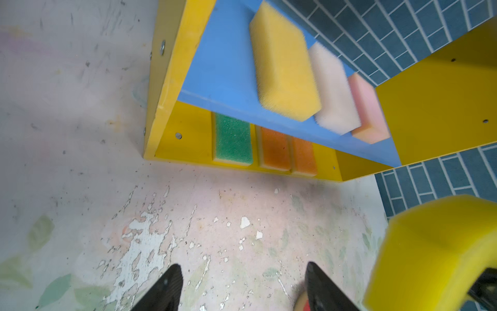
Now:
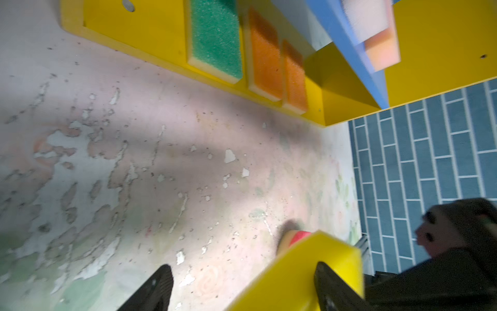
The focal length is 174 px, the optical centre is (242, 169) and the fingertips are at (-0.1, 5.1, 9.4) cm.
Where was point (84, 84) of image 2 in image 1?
[150, 187]
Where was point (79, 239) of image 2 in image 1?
[138, 292]
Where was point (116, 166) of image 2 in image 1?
[163, 238]
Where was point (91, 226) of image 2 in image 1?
[146, 282]
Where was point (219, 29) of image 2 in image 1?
[235, 134]
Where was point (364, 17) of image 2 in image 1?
[337, 124]
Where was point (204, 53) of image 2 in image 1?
[224, 154]
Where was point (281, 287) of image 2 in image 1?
out of view
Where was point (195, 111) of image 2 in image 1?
[218, 191]
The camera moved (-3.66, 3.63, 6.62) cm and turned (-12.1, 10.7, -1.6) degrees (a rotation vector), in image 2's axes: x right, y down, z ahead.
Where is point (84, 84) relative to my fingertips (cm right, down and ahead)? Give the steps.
Match in image 1: (150, 187)
Lens distortion: small, but non-square pixels can throw off triangulation
Estimated depth ≈ 14.1 cm
Right of the camera ≈ -12.7 cm
Down from the camera ≈ -6.5 cm
From the fingertips = (right, down, depth) − fingertips = (-12.7, -6.5, 14.1) − (-0.1, 5.1, 9.4) = (-12.6, -11.6, 4.7) cm
Is that point where the fingertips would close? no
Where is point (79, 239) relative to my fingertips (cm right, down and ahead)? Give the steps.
Match in image 1: (138, 292)
Lens distortion: small, but non-square pixels can throw off triangulation
Estimated depth ≈ 13.0 cm
Right of the camera ≈ -12.1 cm
Down from the camera ≈ 4.8 cm
From the fingertips = (right, down, depth) − fingertips = (-12.1, 4.8, 13.0) − (-0.1, 5.1, 9.4) = (-12.0, -0.3, 3.6) cm
Is that point where the fingertips would close? no
